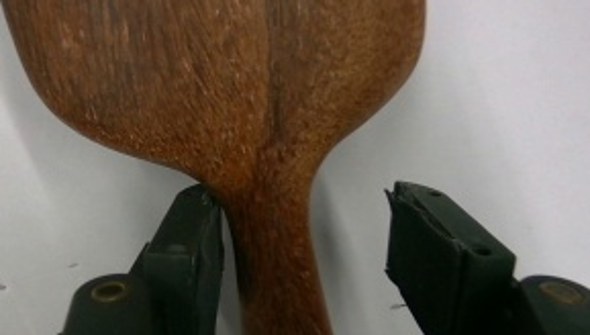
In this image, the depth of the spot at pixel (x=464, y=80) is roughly 0.14 m.
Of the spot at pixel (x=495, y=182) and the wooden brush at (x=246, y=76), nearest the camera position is the wooden brush at (x=246, y=76).
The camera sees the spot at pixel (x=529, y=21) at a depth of 0.14 m.
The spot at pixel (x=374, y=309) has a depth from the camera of 0.13 m.
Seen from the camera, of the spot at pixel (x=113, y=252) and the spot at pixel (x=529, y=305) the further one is the spot at pixel (x=113, y=252).
